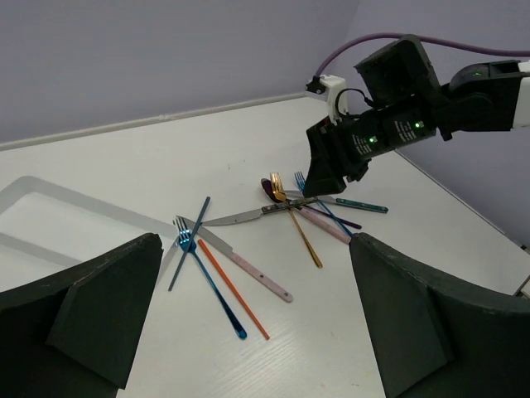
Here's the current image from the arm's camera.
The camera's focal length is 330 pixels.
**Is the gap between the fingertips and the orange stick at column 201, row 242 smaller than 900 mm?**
yes

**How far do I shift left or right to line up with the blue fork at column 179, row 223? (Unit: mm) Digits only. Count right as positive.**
-139

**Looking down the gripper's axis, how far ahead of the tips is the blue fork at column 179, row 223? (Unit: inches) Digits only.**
9.1

